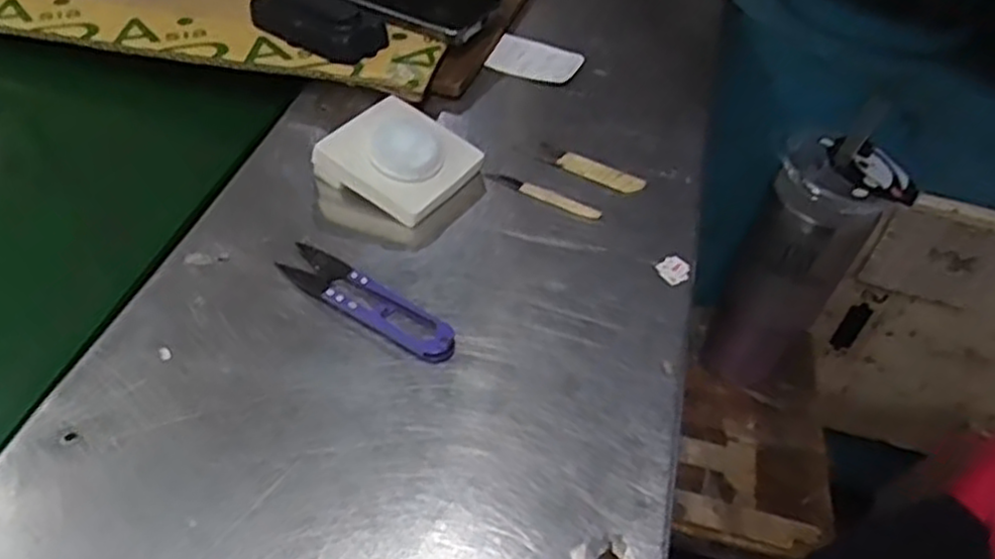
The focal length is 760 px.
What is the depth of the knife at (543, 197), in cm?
49.3
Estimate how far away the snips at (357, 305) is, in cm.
41.4
